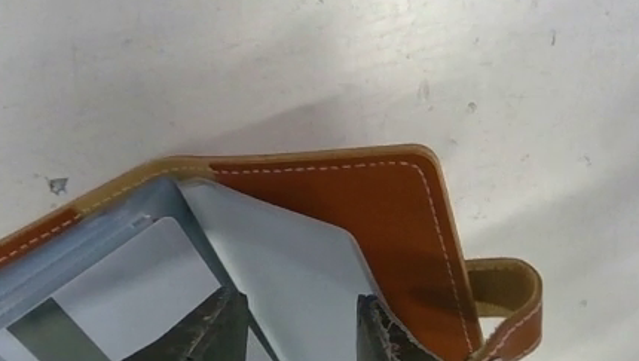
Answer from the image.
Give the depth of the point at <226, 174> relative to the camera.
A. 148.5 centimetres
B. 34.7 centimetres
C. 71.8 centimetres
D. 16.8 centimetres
D. 16.8 centimetres
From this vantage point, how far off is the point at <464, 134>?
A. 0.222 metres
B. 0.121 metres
A. 0.222 metres
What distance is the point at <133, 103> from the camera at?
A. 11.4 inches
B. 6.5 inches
B. 6.5 inches
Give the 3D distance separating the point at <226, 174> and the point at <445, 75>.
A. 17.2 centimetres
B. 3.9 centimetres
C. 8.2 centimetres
C. 8.2 centimetres
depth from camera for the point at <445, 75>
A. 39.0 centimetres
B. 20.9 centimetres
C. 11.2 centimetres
B. 20.9 centimetres
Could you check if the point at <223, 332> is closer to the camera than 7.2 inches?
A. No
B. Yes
B. Yes
